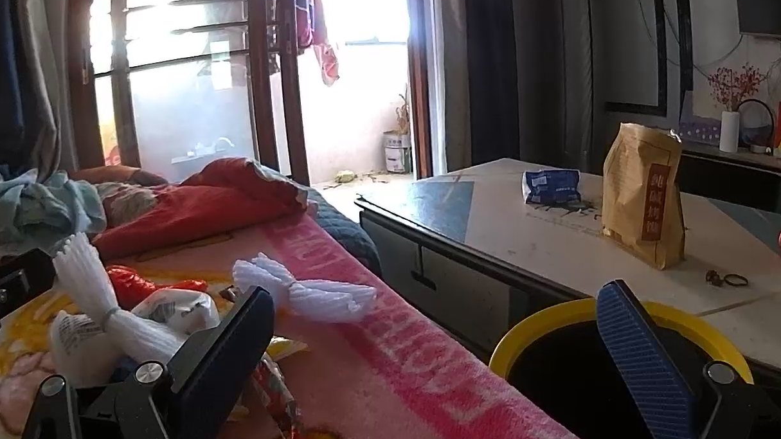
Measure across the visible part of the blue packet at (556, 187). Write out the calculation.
Real size: about 15.3 cm
Opposite edges: (522, 187), (577, 187)
Size in pixels = 577 - 522 = 55 px
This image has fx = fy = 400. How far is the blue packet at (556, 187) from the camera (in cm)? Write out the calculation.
Distance from the camera = focal length * real size / size in pixels = 400 * 15.3 / 55 = 111.3 cm
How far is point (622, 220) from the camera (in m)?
0.720
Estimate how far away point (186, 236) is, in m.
0.527
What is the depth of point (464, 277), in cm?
85.8
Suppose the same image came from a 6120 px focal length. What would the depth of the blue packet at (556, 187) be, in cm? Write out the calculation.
Distance from the camera = focal length * real size / size in pixels = 6120 * 15.3 / 55 = 1702.5 cm
